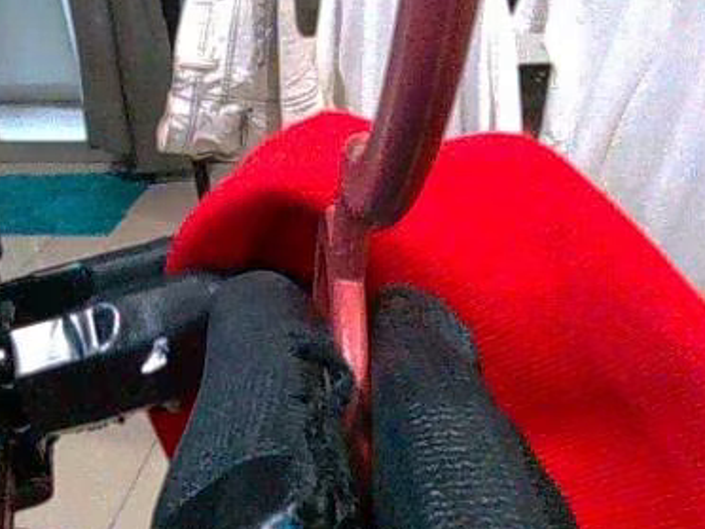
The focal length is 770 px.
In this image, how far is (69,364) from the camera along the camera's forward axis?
147 mm

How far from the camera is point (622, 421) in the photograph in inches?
4.25

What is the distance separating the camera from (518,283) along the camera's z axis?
4.31 inches

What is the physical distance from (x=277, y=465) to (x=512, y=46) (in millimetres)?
793

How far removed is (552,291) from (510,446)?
1.88 inches

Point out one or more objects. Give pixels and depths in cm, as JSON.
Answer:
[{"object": "stem", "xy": [423, 8], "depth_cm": 5.8}]

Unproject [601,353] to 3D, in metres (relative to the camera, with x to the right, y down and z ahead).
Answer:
(0.034, 0.012, 0.108)

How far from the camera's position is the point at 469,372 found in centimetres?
7.3

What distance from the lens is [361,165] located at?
68 mm

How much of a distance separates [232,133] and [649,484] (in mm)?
843

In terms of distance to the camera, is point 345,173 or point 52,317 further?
point 52,317

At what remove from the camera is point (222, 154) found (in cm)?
93.1

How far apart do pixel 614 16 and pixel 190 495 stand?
3.023ft

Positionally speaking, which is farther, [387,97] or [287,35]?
[287,35]

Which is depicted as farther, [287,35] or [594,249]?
[287,35]

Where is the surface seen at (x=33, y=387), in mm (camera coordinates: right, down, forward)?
(-64, 25, 148)

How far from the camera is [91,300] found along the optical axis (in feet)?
0.499

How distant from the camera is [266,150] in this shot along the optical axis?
0.115 m
